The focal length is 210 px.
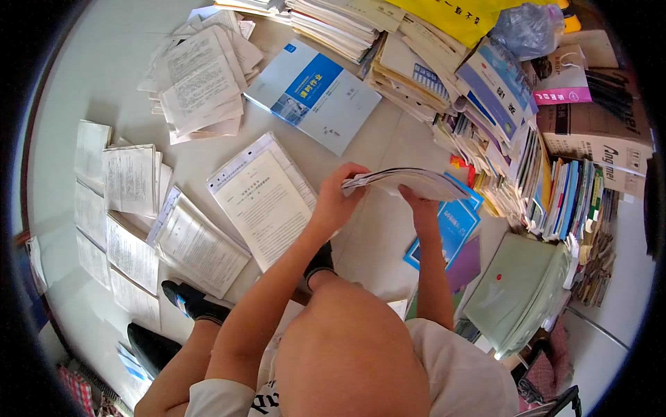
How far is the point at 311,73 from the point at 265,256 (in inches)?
18.74

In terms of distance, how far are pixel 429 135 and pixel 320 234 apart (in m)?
0.47

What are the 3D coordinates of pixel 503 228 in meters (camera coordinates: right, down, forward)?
(0.754, 0.092, 0.746)

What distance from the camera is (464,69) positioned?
356mm

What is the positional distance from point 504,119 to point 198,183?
31.08 inches

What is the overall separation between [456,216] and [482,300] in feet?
1.41

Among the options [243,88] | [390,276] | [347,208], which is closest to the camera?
[347,208]

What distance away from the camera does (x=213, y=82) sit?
39.6 centimetres

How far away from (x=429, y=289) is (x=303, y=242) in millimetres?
307

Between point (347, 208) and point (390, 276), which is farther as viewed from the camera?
point (390, 276)

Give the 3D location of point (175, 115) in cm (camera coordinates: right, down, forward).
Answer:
(-41.2, -23.3, 38.6)

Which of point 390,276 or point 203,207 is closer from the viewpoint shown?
point 203,207

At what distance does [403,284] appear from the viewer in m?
0.68

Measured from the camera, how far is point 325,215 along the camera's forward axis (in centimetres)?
35.9

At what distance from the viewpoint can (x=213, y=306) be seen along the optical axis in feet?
1.77

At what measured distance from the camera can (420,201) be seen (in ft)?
1.42

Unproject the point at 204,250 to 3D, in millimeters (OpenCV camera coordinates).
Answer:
(-366, 119, 498)

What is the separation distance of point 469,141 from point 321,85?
1.440ft

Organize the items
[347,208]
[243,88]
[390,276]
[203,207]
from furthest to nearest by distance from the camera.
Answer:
[390,276] > [203,207] > [243,88] > [347,208]

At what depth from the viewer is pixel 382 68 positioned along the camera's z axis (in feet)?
1.30

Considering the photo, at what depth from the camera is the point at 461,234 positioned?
2.272 feet

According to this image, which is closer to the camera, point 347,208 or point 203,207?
point 347,208

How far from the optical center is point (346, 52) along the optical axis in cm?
45.6
